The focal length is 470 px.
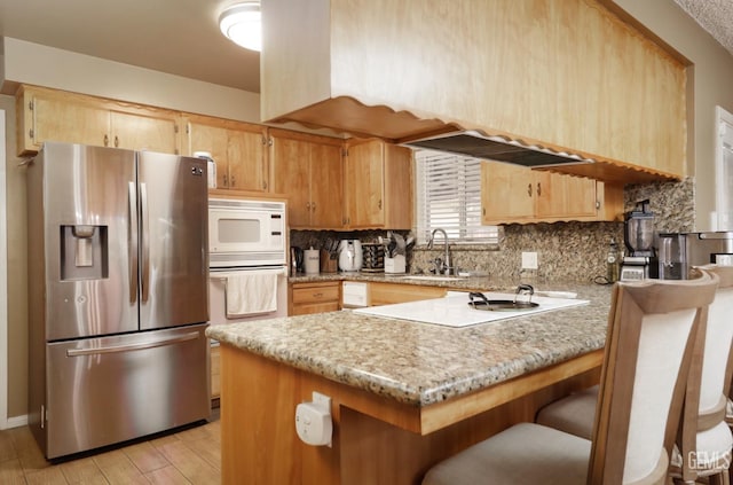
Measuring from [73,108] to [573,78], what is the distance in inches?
123

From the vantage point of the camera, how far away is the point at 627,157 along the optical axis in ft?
6.94

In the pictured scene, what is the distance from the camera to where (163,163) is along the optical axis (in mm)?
2990

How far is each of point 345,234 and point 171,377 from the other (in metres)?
2.47

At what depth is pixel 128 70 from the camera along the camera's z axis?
11.2 ft

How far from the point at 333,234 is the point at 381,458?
3944 mm

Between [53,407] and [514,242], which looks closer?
[53,407]

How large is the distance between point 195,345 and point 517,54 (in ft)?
8.71

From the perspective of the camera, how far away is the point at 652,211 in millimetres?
2781

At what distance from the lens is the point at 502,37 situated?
4.93 feet

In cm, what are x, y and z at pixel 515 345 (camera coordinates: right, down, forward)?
(36, 25, 114)

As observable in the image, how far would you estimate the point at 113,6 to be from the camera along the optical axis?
2.62 m

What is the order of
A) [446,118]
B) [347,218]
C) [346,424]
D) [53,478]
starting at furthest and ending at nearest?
[347,218] > [53,478] > [446,118] > [346,424]

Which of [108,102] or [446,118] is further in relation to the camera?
[108,102]

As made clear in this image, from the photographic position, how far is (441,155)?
435 centimetres

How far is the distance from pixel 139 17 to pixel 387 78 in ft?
7.50

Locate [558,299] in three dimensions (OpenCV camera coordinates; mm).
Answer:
(835, 249, 2027)

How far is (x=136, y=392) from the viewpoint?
9.40 ft

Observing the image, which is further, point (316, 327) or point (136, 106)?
point (136, 106)

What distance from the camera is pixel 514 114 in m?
1.55

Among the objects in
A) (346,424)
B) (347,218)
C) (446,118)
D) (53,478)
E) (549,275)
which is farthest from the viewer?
(347,218)

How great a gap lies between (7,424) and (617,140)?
161 inches

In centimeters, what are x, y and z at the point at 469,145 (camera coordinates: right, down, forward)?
(37, -35, 169)
